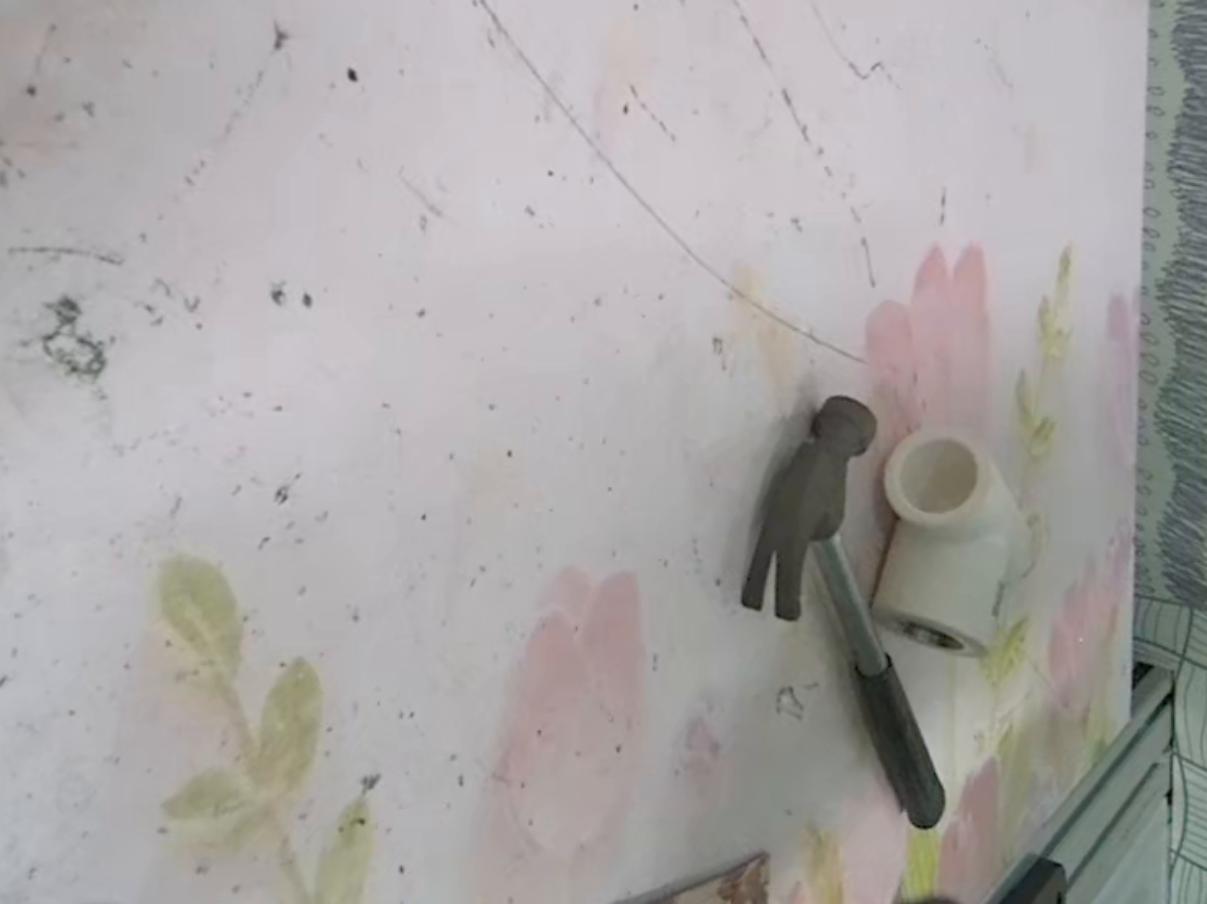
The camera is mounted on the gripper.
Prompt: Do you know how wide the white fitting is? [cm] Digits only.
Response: 3.9

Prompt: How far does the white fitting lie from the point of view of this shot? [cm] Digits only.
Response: 36.2

